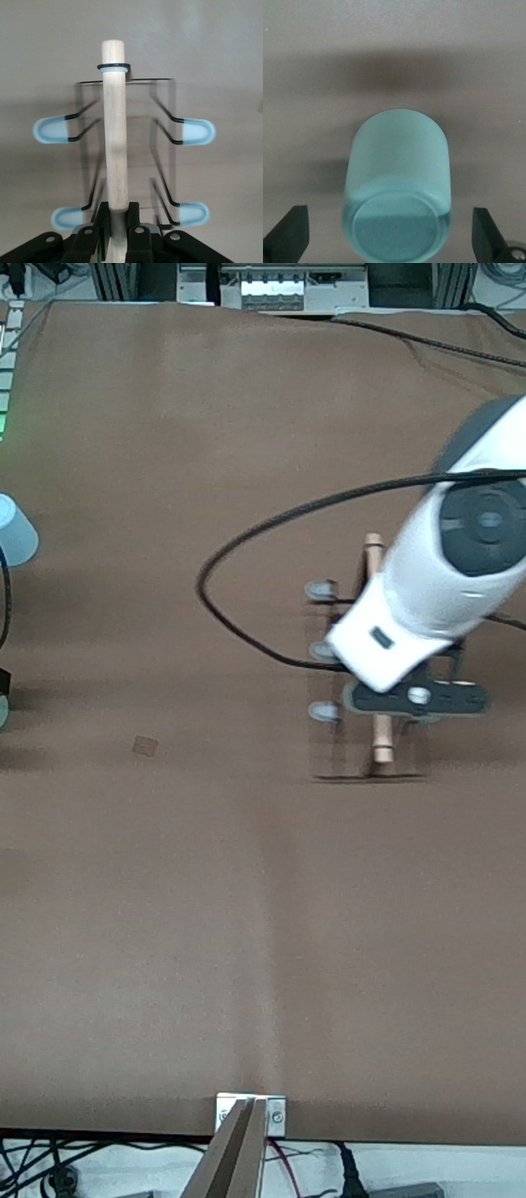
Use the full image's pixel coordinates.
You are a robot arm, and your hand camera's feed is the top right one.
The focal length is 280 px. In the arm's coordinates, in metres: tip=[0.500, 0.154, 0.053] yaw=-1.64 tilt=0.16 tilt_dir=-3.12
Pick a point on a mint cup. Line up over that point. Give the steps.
Mint cup: at (398, 187)
Where the gripper would land: (393, 214)
Error right in the picture: about 0.004 m
Error up in the picture: about 0.030 m
Picture right, in the arm's axes = (cos(yaw), sin(yaw)) = (cos(-1.64), sin(-1.64)) = (-0.069, -0.998)
Picture up, in the arm's axes = (-sin(yaw), cos(yaw)) = (0.998, -0.069)
Move = error right * picture right + error up * picture up = 0.004 * (-0.069, -0.998) + 0.030 * (0.998, -0.069) = (0.030, -0.006) m
New position = tip + move = (0.500, 0.154) + (0.030, -0.006) = (0.530, 0.148) m
Distance to move = sqrt(0.030^2 + (-0.006)^2) = 0.031 m
Lined up to begin with (within 0.02 m)? 0.031 >= 0.02, so no
